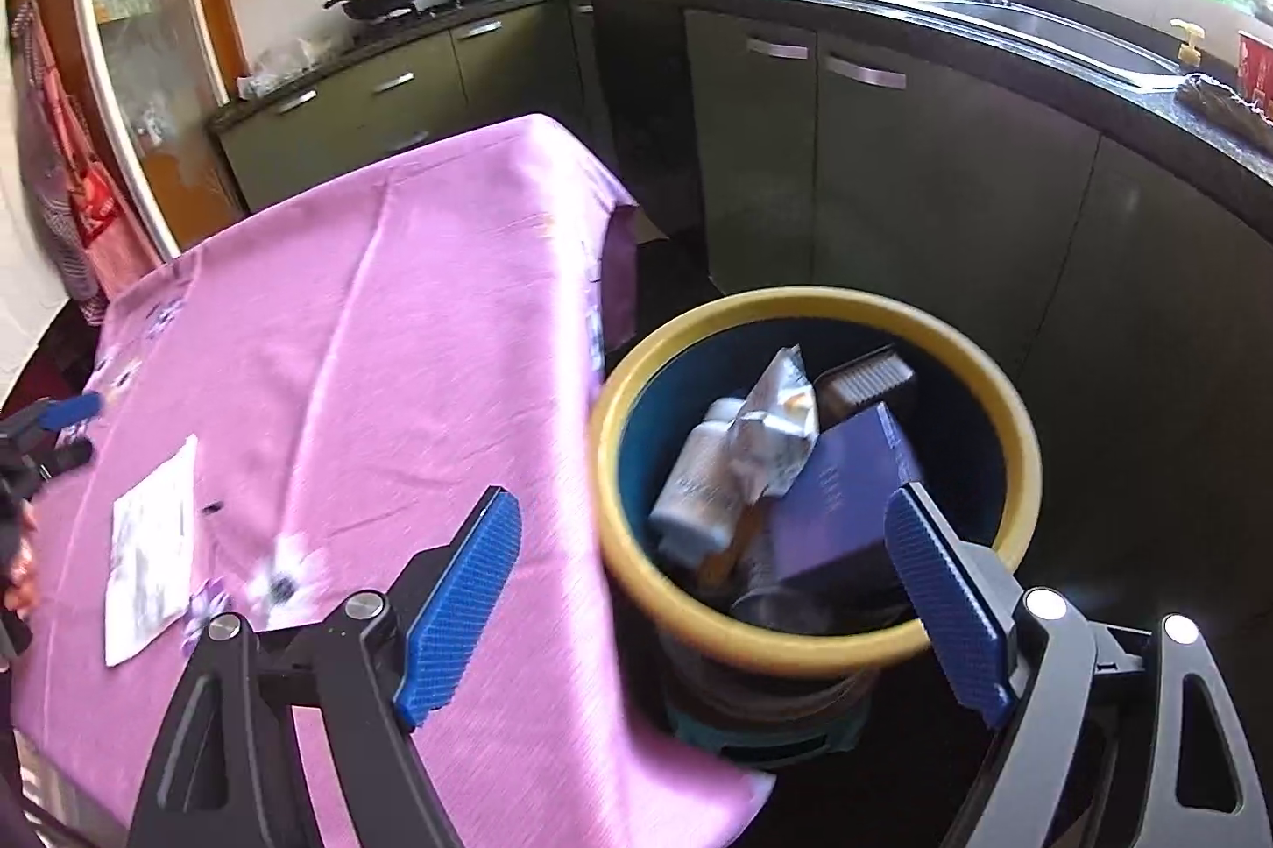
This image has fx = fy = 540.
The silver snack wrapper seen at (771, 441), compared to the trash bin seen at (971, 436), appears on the left side in the image.
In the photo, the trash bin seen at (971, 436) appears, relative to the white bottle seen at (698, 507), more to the right.
